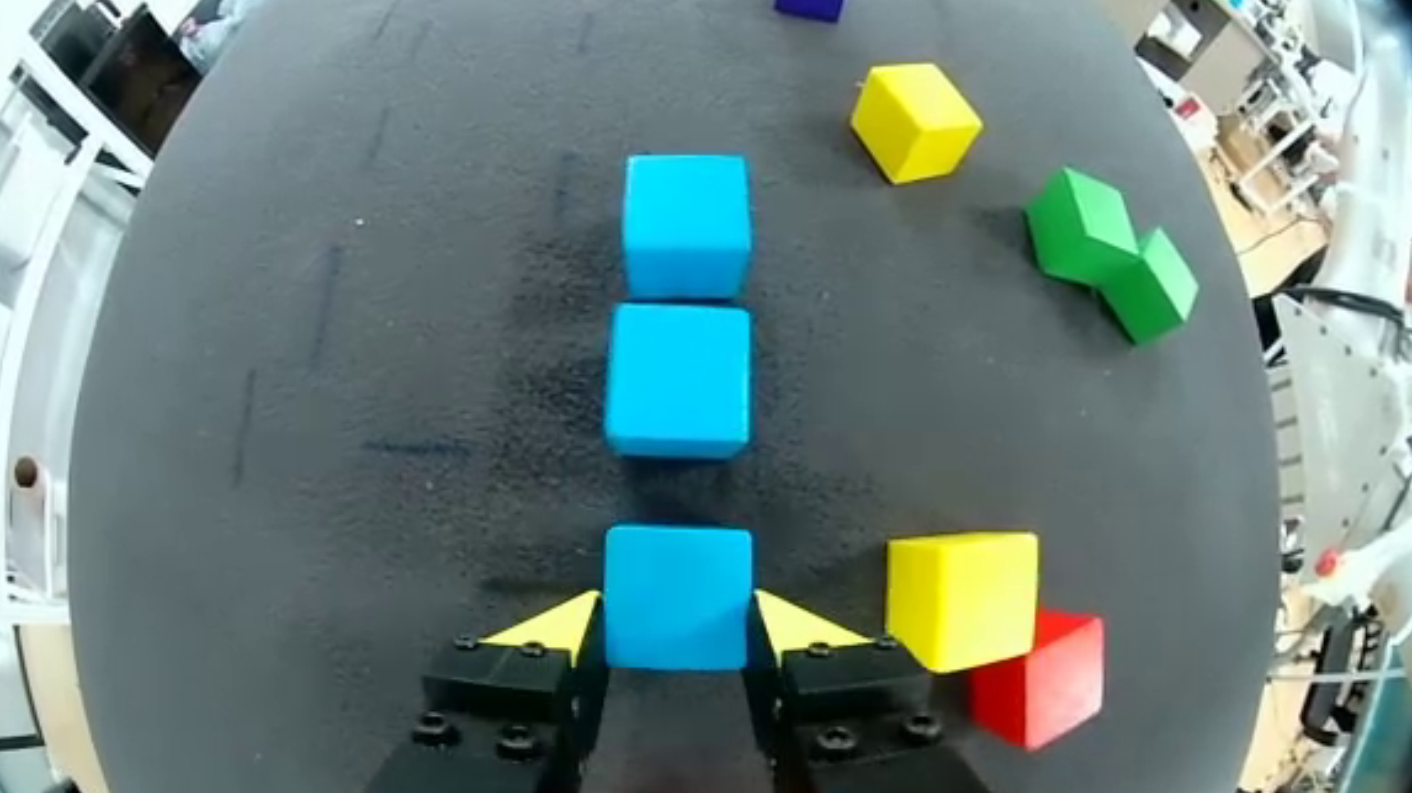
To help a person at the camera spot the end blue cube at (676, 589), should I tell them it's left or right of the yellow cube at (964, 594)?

left

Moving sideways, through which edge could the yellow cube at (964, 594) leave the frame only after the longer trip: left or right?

left

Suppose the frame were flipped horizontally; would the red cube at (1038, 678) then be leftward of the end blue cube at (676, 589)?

yes

